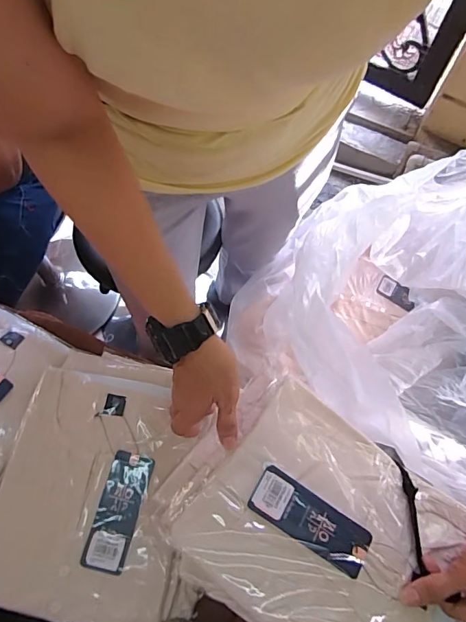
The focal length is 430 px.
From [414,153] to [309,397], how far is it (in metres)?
1.277

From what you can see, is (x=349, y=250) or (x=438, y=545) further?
(x=349, y=250)

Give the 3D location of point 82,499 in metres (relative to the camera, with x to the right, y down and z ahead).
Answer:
(-0.168, 0.208, 0.469)

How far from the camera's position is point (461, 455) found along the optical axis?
25.44 inches

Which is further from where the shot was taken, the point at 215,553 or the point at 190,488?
the point at 190,488

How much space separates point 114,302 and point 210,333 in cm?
94.4

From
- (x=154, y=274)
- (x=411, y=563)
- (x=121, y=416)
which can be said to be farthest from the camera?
(x=121, y=416)

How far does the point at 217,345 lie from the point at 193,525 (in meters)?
0.174

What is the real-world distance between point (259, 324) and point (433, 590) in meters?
0.504

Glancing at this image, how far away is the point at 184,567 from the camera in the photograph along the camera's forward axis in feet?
1.363

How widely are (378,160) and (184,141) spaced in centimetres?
128.0

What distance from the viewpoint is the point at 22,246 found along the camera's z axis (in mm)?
791

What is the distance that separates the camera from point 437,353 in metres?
0.800

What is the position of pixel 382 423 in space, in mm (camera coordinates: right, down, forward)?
(172, 129, 501)

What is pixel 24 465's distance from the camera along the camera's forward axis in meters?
0.496

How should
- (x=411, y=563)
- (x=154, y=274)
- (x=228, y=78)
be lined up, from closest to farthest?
(x=228, y=78) → (x=154, y=274) → (x=411, y=563)

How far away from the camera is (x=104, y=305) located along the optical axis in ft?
4.207

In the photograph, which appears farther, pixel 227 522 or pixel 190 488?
pixel 190 488

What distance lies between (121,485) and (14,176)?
1.652 feet

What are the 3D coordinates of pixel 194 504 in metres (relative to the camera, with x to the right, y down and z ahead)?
(-0.038, 0.189, 0.418)

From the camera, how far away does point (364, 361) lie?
1.668 feet

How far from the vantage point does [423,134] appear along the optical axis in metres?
1.495

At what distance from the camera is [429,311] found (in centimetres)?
79.8
